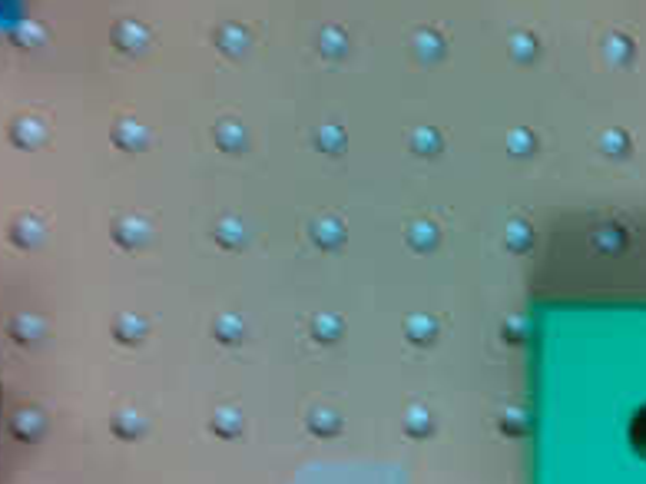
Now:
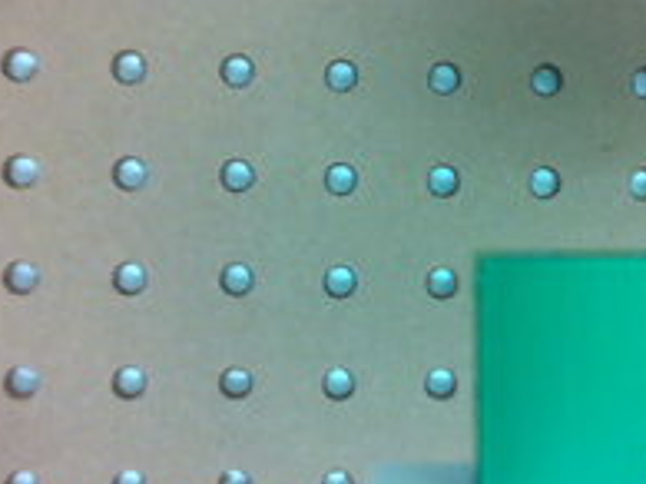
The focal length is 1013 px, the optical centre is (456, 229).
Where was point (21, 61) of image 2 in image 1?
[133, 133]
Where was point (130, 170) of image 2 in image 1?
[230, 230]
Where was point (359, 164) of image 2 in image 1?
[440, 221]
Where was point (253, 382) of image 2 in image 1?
[342, 424]
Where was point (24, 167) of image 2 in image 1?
[133, 228]
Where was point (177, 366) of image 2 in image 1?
[273, 410]
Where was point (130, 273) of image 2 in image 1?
[231, 325]
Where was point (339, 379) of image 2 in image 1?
[421, 422]
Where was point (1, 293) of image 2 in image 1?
[110, 342]
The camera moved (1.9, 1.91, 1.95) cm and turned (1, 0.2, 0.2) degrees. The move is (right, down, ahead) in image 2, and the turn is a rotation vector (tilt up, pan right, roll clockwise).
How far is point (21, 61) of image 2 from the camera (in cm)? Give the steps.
In image 1: (133, 133)
Lens distortion: small
With the camera's turn undone = (133, 133) rotated by (-1, -0.2, -0.2) degrees = (129, 152)
Disparity in x = 129 - 21 = 108 px
Pixels from centre = 129 - 456 = -327 px
Depth = (focal length · move right - pixels from centre · move ahead) / disparity = (1013 · 1.9 - (-327) · 1.95) / 108 = (1924.7 - (-637.65)) / 108 = 2562.35 / 108 = 23.7 cm
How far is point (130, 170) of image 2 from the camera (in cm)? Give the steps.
In image 1: (230, 230)
Lens distortion: small
With the camera's turn undone = (230, 230) rotated by (-1, -0.2, -0.2) degrees = (226, 248)
Disparity in x = 226 - 130 = 96 px
Pixels from centre = 226 - 456 = -230 px
Depth = (focal length · move right - pixels from centre · move ahead) / disparity = (1013 · 1.9 - (-230) · 1.95) / 96 = (1924.7 - (-448.5)) / 96 = 2373.2 / 96 = 24.7 cm
